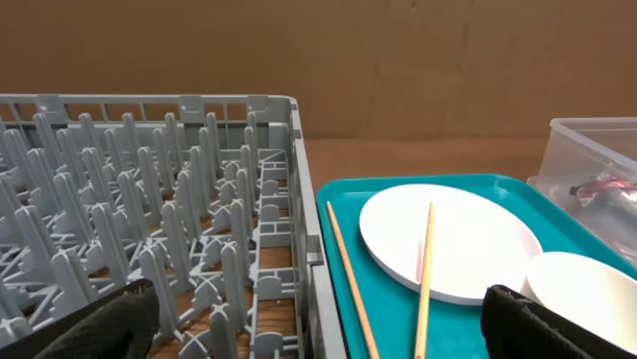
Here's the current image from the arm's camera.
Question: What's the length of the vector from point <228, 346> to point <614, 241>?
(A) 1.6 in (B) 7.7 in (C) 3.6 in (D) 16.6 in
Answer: (D) 16.6 in

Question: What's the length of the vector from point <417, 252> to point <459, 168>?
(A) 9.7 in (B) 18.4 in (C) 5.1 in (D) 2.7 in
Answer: (A) 9.7 in

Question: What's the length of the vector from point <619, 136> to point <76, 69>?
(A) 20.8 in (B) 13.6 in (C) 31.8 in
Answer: (C) 31.8 in

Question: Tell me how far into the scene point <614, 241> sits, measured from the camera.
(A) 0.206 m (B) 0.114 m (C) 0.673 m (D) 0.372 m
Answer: (D) 0.372 m

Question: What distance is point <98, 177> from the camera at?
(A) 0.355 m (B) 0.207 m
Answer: (A) 0.355 m

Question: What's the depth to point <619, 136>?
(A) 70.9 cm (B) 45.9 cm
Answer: (B) 45.9 cm

